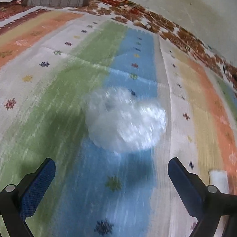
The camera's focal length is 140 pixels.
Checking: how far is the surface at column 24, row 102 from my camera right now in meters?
0.186 metres

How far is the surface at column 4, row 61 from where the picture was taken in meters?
0.219 metres

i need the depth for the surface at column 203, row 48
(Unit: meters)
0.730 metres

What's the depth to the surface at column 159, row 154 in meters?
0.215 metres

